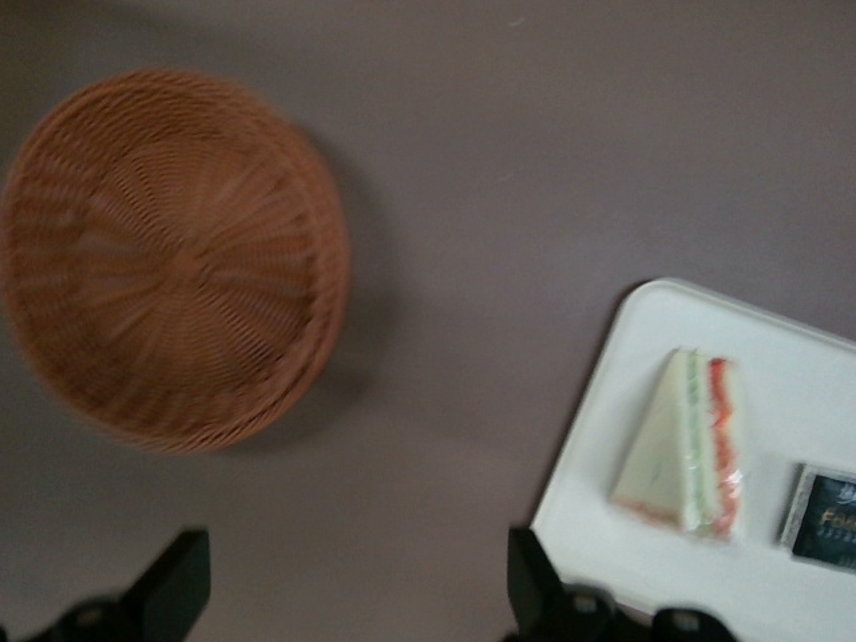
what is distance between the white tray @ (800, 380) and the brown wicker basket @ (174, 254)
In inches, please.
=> 20.7 inches
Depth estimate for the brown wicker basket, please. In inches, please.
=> 17.3 inches
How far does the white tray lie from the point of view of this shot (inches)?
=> 16.3 inches
